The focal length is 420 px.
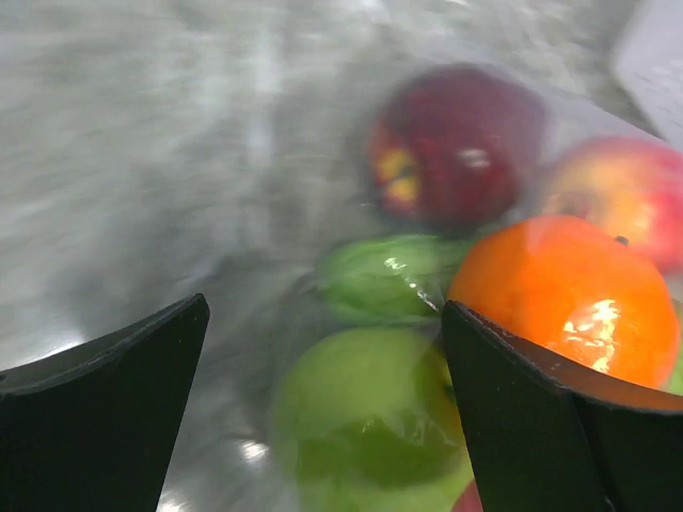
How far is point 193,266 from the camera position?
18.6 centimetres

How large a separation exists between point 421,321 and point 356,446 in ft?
0.17

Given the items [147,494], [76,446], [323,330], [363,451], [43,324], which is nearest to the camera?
[76,446]

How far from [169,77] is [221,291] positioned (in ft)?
0.33

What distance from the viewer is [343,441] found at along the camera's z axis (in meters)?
0.14

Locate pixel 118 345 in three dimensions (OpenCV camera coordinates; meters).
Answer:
(-0.052, 0.020, 0.097)

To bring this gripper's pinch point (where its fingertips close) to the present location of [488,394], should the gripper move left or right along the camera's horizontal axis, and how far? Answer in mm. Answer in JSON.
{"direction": "right", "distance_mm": 43}

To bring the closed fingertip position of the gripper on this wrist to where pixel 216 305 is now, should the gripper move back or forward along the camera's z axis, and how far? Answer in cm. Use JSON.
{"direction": "forward", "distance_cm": 4.0}

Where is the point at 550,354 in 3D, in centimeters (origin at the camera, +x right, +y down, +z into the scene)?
(4.8, 2.2, 9.6)

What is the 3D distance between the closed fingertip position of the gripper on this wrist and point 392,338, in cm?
2.8

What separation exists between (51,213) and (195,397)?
0.10m

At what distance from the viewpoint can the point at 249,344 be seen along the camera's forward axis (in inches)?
7.64

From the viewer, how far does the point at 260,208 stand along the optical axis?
0.20 meters

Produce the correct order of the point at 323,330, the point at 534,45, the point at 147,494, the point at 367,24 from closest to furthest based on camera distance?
the point at 147,494
the point at 323,330
the point at 367,24
the point at 534,45

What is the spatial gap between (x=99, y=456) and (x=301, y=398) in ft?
0.24

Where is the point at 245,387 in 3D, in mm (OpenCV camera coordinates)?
(-43, 60, 192)

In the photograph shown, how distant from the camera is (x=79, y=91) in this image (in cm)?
17.2

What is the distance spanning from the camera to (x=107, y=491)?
8.9cm

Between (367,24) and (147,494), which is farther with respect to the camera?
(367,24)

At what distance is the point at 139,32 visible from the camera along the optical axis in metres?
0.18

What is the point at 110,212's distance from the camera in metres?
0.17

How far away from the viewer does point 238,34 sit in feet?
0.66

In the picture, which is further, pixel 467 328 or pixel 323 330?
pixel 323 330

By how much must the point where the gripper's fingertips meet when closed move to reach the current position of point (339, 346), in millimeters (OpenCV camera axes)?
(6, 15, 6)

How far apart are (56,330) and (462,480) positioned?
163mm

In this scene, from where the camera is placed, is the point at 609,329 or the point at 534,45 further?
the point at 534,45

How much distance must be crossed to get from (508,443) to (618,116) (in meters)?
0.31
